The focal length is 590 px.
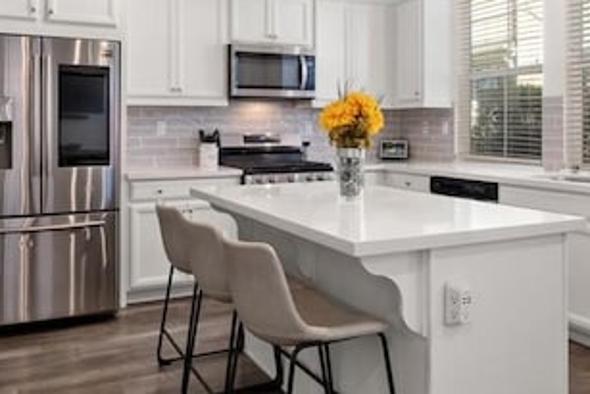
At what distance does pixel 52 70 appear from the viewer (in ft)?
11.4

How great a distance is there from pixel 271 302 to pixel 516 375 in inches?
33.5

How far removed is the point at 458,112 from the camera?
5.08 meters

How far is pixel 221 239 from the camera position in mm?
2040

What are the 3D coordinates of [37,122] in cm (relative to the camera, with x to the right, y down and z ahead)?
(-152, -45, 344)

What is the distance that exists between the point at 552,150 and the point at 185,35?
9.12 feet

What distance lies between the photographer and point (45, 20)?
3603mm

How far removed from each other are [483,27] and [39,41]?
3.40 m

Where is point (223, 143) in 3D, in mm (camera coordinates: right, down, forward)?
(-589, -457, 4856)

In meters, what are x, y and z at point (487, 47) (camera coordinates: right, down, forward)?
(1.57, -1.24, 4.77)

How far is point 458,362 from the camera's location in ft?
6.18

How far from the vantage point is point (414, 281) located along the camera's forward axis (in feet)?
5.86

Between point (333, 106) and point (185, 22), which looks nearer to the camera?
point (333, 106)

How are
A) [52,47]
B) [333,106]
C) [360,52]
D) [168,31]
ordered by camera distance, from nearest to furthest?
[333,106] < [52,47] < [168,31] < [360,52]

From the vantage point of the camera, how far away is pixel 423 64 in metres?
4.90

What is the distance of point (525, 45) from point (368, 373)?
322cm

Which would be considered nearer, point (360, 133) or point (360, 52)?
point (360, 133)

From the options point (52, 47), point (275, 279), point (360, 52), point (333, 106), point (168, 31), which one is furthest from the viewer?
point (360, 52)

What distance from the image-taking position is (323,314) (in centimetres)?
201

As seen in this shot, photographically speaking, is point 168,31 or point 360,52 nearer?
point 168,31

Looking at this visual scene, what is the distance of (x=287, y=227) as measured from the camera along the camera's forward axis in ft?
6.39

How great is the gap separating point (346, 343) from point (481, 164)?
2988mm

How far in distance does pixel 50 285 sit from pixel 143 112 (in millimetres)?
1549
